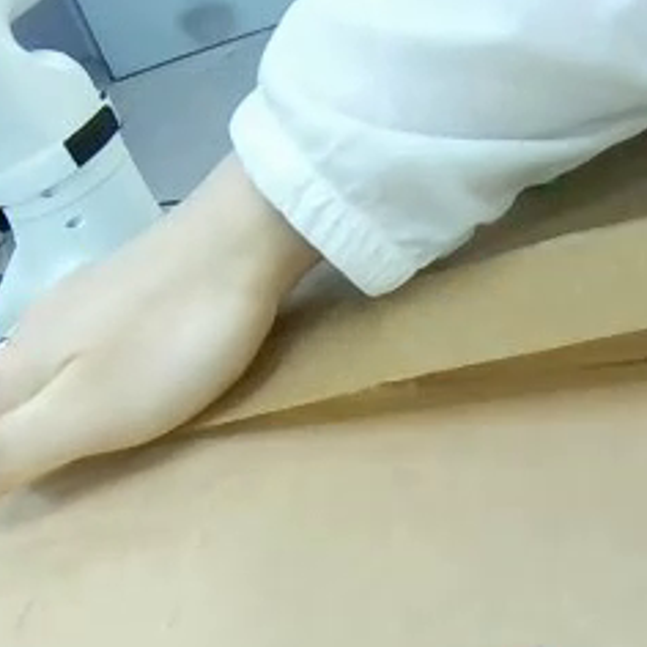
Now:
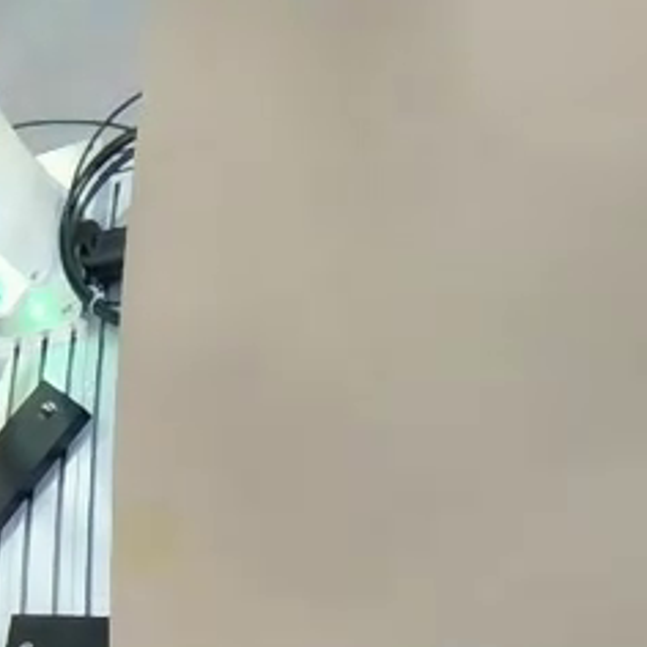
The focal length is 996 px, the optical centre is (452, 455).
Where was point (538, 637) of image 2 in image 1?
out of view
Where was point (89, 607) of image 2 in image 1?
out of view
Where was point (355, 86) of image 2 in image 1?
hidden
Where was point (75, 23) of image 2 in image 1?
hidden
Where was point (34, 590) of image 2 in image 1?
out of view
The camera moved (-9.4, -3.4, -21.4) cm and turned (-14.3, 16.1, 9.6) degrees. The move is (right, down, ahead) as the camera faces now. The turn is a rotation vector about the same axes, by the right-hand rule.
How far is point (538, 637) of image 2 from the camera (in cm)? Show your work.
Match in image 1: out of view, so can't triangulate
Depth by eye ≈ 49.2 cm
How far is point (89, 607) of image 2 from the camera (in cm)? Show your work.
Match in image 1: out of view, so can't triangulate
Depth by eye ≈ 72.2 cm
